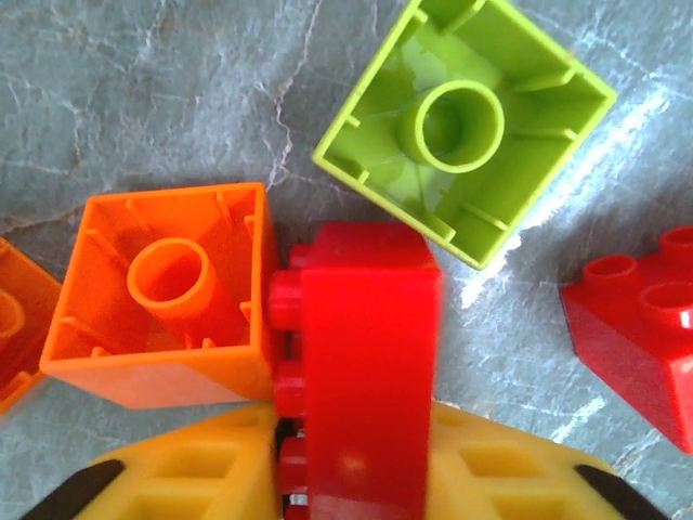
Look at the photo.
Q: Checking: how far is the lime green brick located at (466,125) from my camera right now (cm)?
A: 7.3 centimeters
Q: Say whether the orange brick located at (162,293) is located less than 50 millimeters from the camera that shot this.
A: No
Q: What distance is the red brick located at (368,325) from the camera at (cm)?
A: 5.9 centimeters
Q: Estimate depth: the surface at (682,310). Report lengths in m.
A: 0.065 meters
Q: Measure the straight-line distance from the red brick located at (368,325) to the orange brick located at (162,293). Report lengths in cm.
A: 3.9 centimeters
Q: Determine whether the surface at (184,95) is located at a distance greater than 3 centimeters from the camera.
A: Yes
